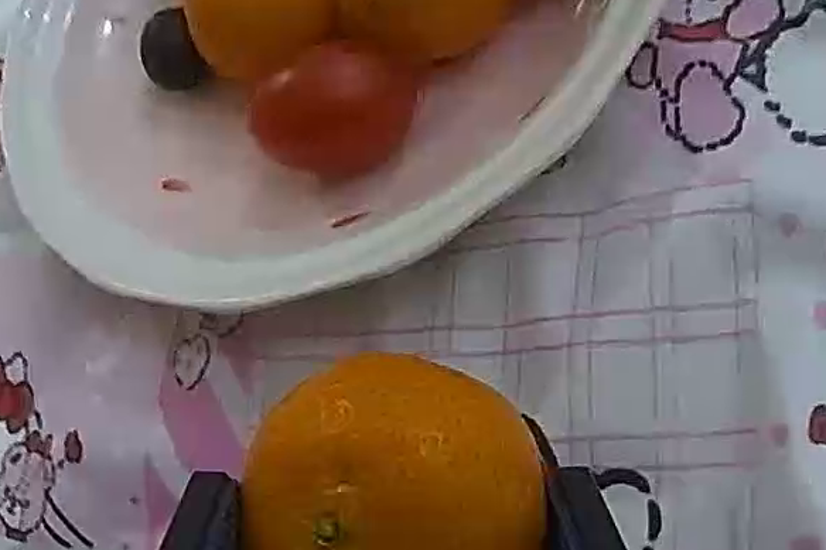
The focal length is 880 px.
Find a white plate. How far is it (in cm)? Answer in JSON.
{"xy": [154, 191], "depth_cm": 22.7}
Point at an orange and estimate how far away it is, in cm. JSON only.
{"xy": [391, 504], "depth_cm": 10.8}
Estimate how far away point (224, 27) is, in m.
0.205
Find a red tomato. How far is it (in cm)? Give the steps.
Pixel: (335, 113)
Endpoints: (260, 83), (405, 133)
Apparent size = √((405 − 260)² + (133 − 83)²) = 153 px
Real size ≈ 3.5 cm
Depth = focal length × real size ÷ apparent size = 880 × 3.5 ÷ 153 = 20.1 cm
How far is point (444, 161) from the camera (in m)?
0.190
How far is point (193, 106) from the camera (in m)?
0.239
